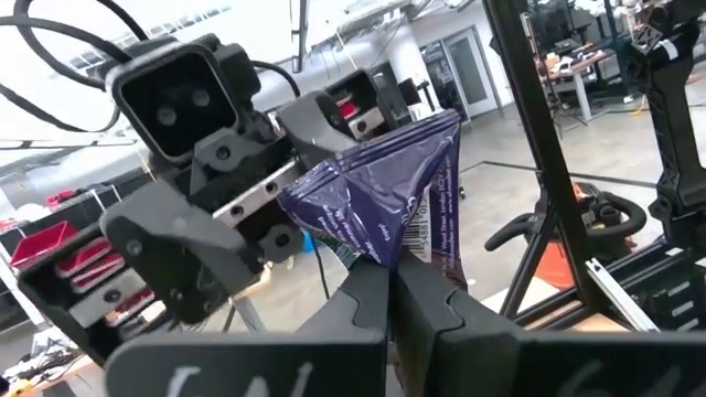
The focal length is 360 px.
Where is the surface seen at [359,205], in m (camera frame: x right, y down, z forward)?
(0.001, 0.001, 0.094)

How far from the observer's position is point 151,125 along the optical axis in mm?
173

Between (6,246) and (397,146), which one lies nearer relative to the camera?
(397,146)

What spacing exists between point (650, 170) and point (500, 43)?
3097 millimetres

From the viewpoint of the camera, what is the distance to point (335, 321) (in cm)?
6.2

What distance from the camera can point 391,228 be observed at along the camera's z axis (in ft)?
0.299

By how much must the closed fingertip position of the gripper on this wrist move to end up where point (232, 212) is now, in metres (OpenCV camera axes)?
(-0.069, -0.014, 0.062)

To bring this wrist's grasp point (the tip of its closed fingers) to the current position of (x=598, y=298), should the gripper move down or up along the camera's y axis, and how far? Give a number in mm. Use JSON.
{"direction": "down", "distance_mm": 157}

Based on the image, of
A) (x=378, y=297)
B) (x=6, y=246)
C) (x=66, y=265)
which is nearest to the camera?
(x=378, y=297)

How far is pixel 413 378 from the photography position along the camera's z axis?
0.077 metres

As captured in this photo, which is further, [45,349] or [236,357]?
[45,349]

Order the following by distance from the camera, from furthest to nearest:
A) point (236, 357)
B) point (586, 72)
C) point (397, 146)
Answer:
1. point (586, 72)
2. point (397, 146)
3. point (236, 357)

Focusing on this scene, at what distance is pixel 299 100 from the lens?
17.4 cm

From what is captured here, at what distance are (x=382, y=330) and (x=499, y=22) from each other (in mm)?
596

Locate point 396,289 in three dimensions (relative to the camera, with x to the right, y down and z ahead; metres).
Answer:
(0.010, 0.021, 0.086)

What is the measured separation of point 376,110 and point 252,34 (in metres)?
4.199

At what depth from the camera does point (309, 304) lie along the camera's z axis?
3.126 meters

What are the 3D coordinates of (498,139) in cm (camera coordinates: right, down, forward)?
(217.4, -95.2, 544.7)

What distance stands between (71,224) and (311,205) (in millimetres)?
5202

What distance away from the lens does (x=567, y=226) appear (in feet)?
2.004

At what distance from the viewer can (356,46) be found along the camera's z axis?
5033mm

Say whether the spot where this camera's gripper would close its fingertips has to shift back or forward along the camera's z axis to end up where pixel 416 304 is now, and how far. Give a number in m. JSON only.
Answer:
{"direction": "back", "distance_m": 0.039}

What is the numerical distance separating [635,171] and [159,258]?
11.932 ft

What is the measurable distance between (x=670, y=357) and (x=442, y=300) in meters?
0.037

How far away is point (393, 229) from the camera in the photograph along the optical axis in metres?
0.091

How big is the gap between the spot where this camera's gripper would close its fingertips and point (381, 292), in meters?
0.036

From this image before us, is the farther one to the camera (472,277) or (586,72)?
(586,72)
